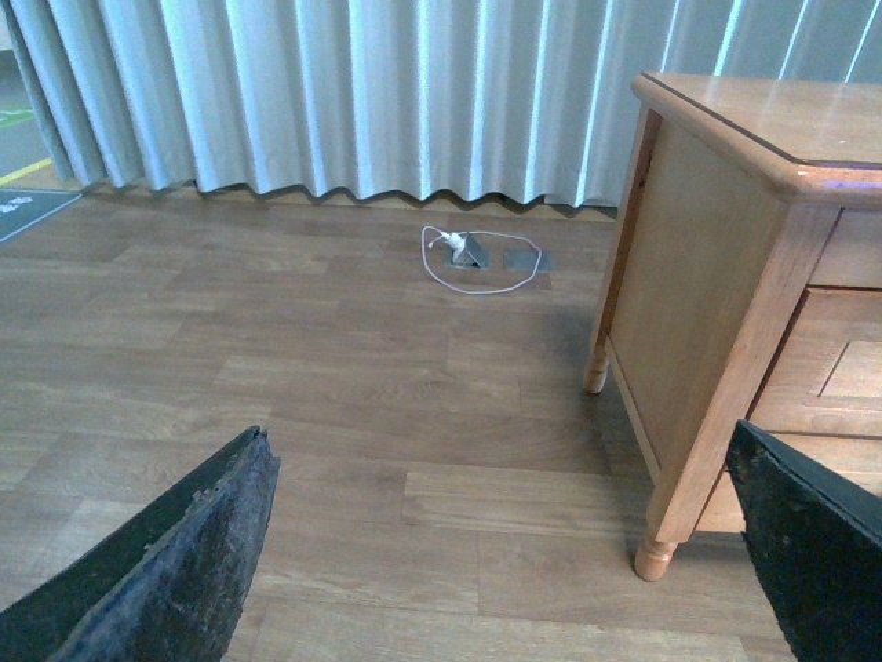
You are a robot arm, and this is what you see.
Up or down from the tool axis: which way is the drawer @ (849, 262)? down
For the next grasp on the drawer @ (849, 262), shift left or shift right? right
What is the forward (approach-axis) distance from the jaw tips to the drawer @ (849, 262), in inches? about 12.1 in
